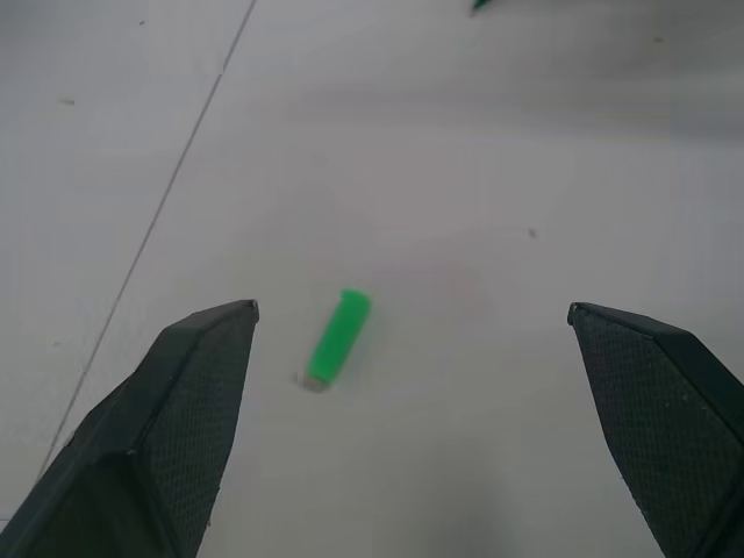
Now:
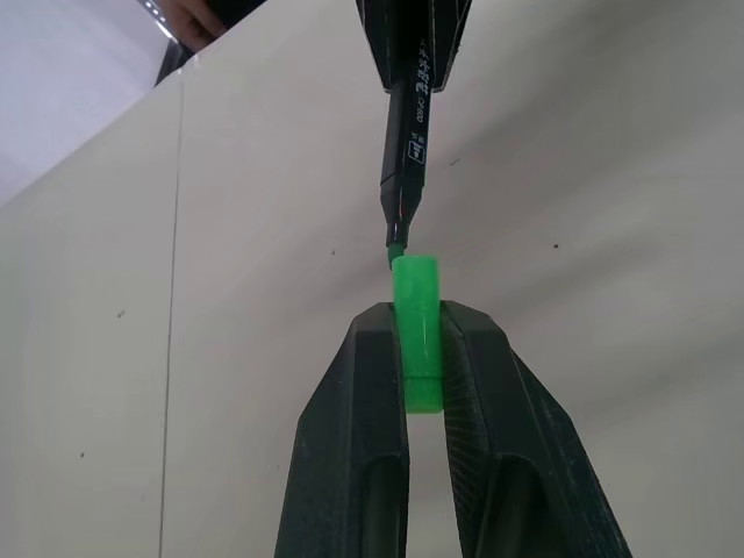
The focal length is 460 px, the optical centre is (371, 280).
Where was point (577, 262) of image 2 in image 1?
[667, 80]
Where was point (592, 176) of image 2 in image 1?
[714, 20]
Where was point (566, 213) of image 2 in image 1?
[676, 43]
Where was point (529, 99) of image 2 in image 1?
out of view
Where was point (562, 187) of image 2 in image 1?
[682, 22]
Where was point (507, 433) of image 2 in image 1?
on the gripper
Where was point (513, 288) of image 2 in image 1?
[604, 83]
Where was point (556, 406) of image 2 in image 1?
on the gripper
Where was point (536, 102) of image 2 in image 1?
out of view
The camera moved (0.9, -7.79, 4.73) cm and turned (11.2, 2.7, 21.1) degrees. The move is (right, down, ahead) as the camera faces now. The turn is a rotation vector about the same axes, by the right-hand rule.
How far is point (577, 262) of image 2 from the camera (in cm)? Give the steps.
Match in image 1: (667, 80)
Lens distortion: small
Corrected for the turn = (667, 80) rotated by (-11.2, -2.7, -21.1) degrees = (550, 103)
Parallax in y = 103 - 262 = -159 px
Pixels from centre = 103 - 280 = -177 px
Depth = (focal length * move down - pixels from centre * move ahead) / parallax = (460 * (-7.79) - (-177) * 4.73) / (-159) = (-3583.4 - (-837.21)) / (-159) = -2746.19 / (-159) = 17.3 cm
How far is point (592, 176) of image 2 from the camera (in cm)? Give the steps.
Match in image 1: (714, 20)
Lens distortion: small
Corrected for the turn = (714, 20) rotated by (-11.2, -2.7, -21.1) degrees = (564, 46)
Parallax in y = 46 - 176 = -130 px
Pixels from centre = 46 - 280 = -234 px
Depth = (focal length * move down - pixels from centre * move ahead) / parallax = (460 * (-7.79) - (-234) * 4.73) / (-130) = (-3583.4 - (-1106.82)) / (-130) = -2476.58 / (-130) = 19.1 cm
